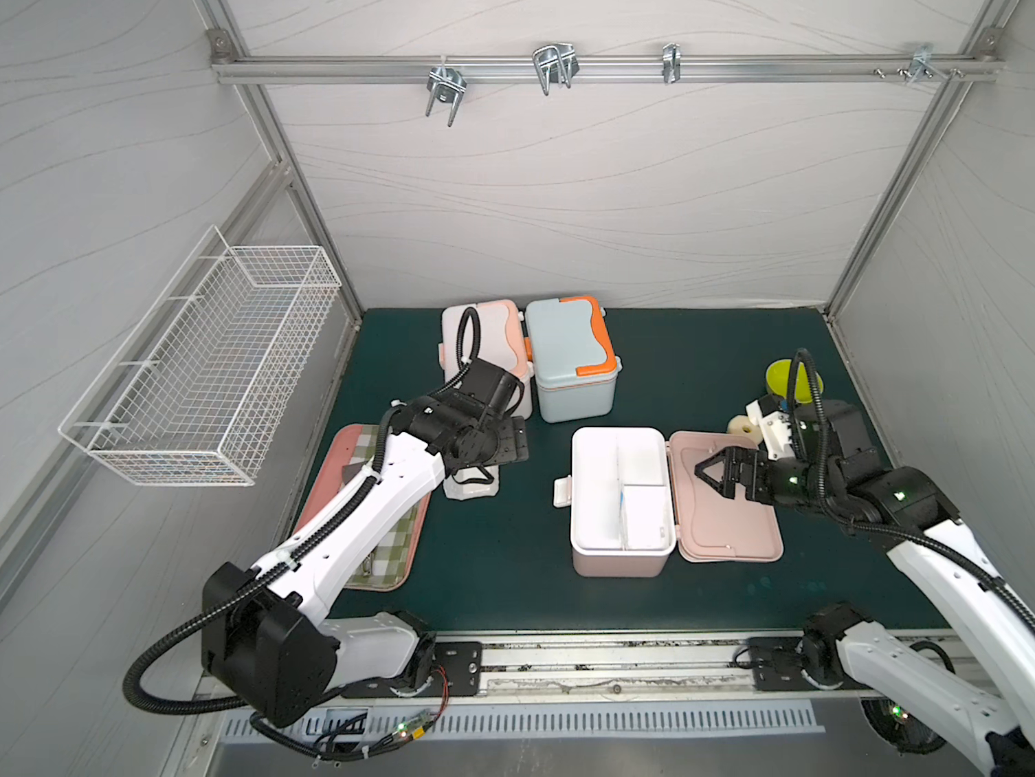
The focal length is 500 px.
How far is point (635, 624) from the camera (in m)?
0.798
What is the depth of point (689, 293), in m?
1.231
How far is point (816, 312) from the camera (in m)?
1.256
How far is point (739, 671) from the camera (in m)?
0.758
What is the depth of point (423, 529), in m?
0.885
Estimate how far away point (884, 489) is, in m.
0.508
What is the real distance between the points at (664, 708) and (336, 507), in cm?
56.8
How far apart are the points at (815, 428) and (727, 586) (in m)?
0.415
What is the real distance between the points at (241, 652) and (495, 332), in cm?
65.6
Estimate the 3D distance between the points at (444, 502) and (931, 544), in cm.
73.2
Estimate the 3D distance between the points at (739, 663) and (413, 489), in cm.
59.1
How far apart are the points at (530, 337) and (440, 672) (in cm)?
57.8
